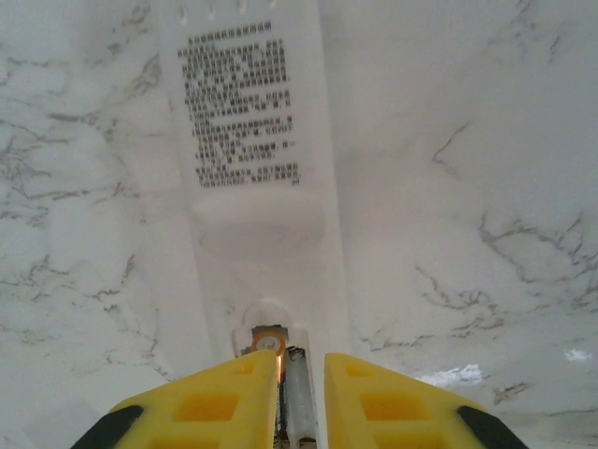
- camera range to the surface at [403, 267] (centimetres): 13
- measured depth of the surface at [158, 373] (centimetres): 15
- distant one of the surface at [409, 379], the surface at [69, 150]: surface at [69, 150]
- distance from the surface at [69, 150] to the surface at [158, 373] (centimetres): 10
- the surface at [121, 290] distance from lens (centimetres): 15
